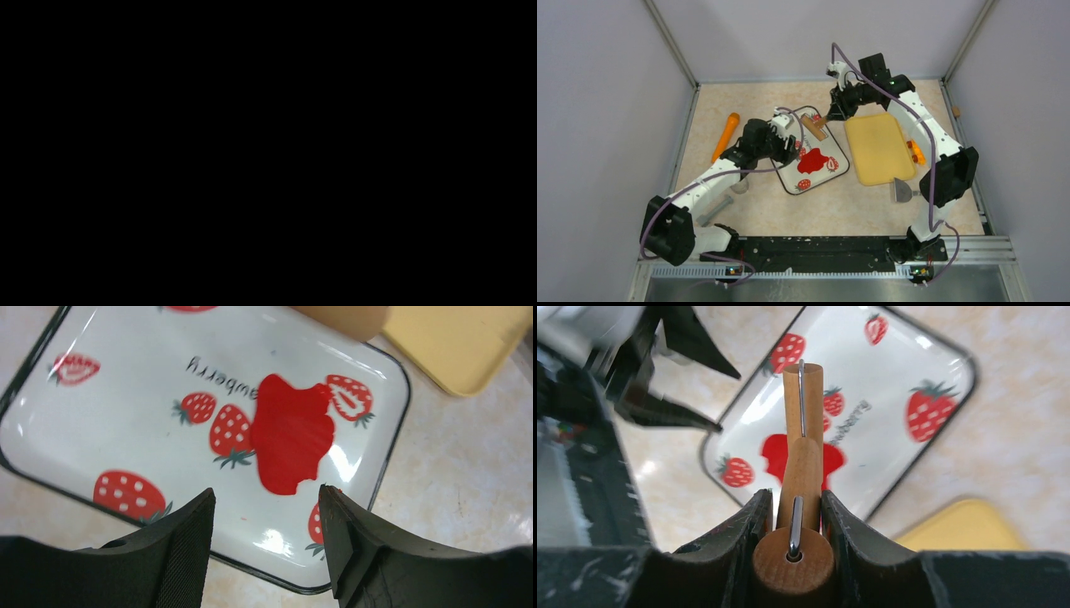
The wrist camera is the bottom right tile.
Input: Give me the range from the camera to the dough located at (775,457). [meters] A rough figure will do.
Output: About 0.41 m.
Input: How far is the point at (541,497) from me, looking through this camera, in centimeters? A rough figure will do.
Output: Its depth is about 50 cm.
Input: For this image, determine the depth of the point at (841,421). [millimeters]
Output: Its depth is about 391 mm.
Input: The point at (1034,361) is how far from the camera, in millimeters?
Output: It's roughly 345 mm from the lens.
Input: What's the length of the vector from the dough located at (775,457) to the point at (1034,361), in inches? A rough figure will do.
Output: 14 in
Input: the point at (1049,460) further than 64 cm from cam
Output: no
